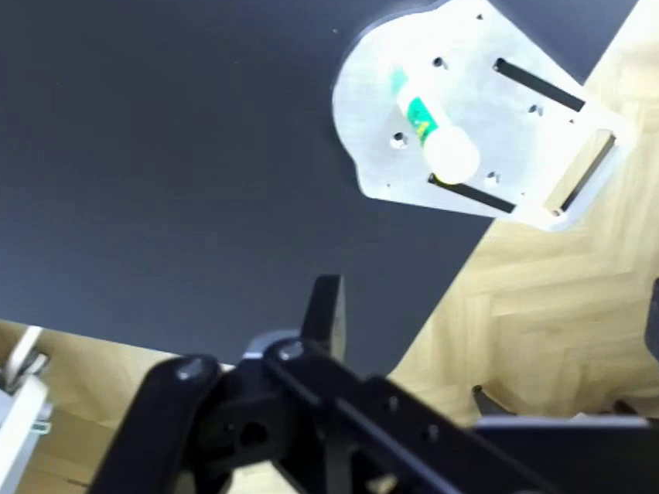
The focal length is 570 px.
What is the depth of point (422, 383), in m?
1.81
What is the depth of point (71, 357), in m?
1.47
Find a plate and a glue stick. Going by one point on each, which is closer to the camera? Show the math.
Plate: pixel (487, 99), depth ≈ 48.3 cm
Glue stick: pixel (422, 117), depth ≈ 41.8 cm
Comparison: 41.8 < 48.3
Closer: glue stick
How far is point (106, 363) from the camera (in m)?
1.50
